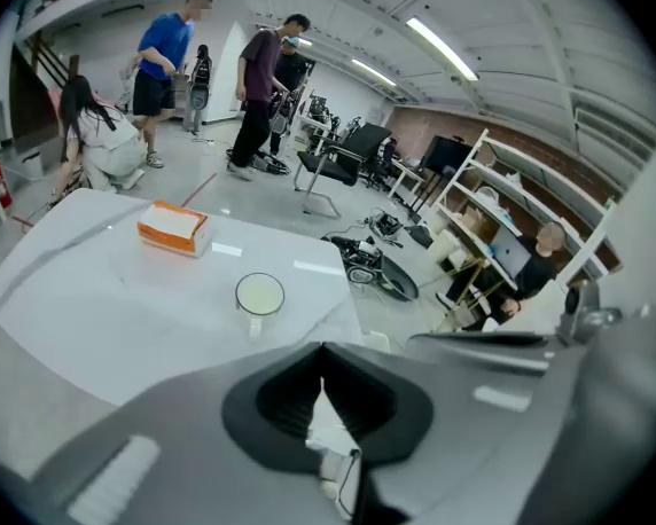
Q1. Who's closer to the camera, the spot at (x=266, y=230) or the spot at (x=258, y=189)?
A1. the spot at (x=266, y=230)

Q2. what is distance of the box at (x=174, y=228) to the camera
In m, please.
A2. ~0.26 meters

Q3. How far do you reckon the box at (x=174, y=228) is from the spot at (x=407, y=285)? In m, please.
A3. ~1.46 meters

